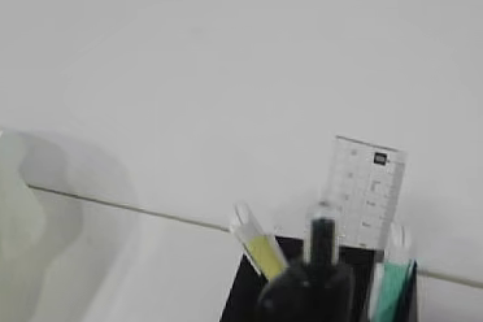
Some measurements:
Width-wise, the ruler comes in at 0.028m.
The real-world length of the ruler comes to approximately 0.044m.
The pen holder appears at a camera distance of 0.267m.
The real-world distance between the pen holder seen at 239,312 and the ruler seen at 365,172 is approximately 0.079m.
